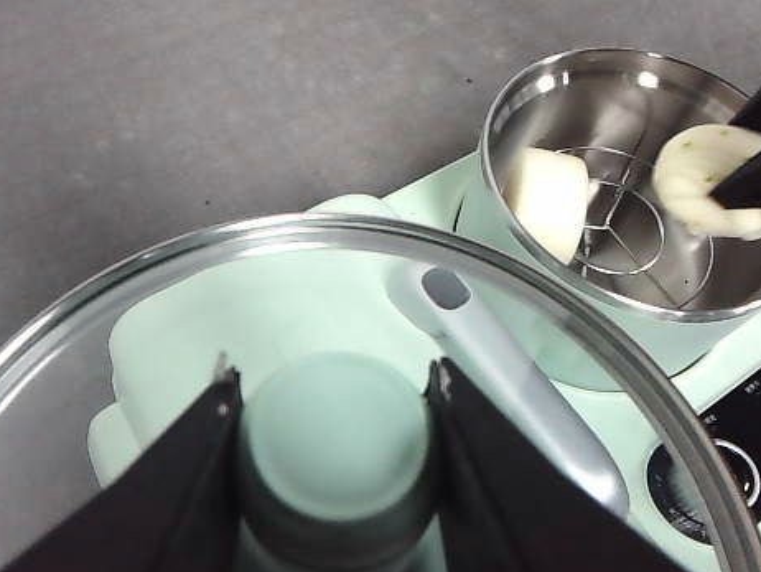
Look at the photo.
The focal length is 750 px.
Estimate depth: the round green lid knob. (in centimetres)
Answer: 9 centimeters
With the gripper opened to 1 centimeter, will the round green lid knob fit between the fingers?
Answer: nope
